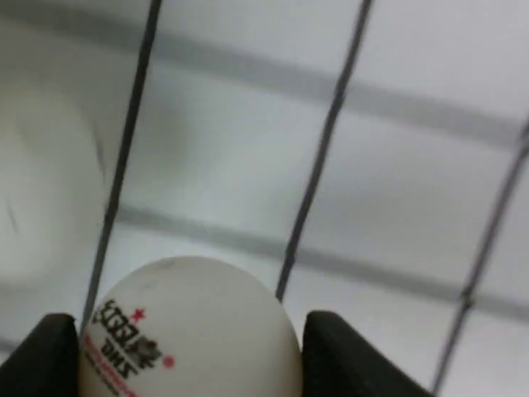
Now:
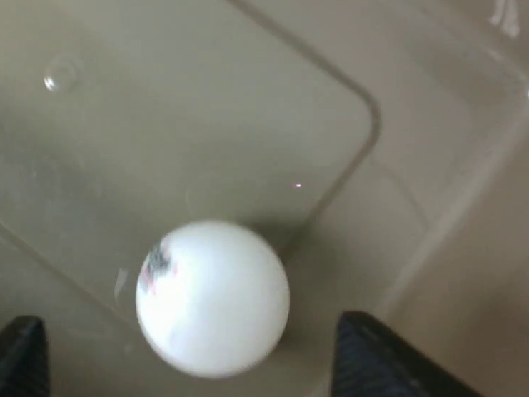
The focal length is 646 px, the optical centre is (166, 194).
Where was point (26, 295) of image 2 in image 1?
out of view
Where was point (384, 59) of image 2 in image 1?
out of view
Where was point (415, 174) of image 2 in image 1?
out of view
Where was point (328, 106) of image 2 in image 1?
out of view
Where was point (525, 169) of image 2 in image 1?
out of view
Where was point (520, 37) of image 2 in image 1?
out of view
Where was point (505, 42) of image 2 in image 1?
out of view
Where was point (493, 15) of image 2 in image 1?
out of view
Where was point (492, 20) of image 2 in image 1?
out of view
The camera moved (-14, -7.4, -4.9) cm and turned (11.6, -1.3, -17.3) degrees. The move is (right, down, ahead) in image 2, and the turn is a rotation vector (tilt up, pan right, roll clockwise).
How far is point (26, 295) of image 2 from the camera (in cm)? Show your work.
Same point in image 1: out of view, so can't triangulate
Depth ≈ 19.5 cm
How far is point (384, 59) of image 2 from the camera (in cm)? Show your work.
Same point in image 1: out of view, so can't triangulate
Depth ≈ 19.0 cm
